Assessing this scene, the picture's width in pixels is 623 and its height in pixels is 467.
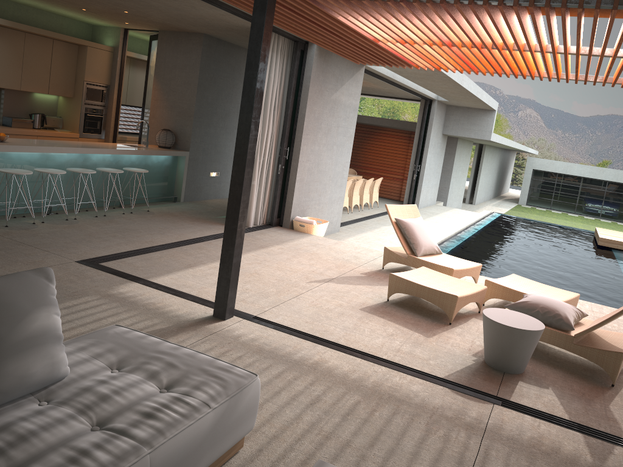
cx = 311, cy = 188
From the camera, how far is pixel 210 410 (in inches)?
90.4

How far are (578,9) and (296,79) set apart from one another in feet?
16.5

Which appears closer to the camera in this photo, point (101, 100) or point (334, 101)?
point (334, 101)

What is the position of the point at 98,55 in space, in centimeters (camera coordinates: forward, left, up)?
(984, 389, 243)

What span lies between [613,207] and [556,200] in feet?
9.16

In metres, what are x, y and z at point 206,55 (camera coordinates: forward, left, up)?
(9.38, 1.83, 2.33)

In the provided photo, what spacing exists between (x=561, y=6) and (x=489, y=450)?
305cm

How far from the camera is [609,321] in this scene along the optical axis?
4.25 metres

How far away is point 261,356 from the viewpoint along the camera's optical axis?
12.5 ft

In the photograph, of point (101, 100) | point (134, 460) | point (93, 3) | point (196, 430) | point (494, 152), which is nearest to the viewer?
point (134, 460)

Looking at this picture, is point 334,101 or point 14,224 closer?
point 14,224

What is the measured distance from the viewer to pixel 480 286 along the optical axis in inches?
220

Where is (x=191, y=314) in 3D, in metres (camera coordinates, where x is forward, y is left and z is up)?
(4.39, 0.98, -1.03)

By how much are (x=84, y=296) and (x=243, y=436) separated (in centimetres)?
241

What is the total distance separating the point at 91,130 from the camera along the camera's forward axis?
10.0 m

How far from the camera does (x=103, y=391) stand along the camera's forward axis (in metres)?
2.28

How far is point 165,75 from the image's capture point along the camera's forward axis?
9600mm

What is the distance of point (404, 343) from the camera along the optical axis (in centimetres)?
449

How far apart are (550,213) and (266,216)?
23542mm

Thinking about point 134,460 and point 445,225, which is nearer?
point 134,460

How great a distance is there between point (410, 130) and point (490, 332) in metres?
15.4

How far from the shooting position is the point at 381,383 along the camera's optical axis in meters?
3.64

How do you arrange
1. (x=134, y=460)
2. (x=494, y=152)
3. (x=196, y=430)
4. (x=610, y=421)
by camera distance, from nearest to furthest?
(x=134, y=460), (x=196, y=430), (x=610, y=421), (x=494, y=152)
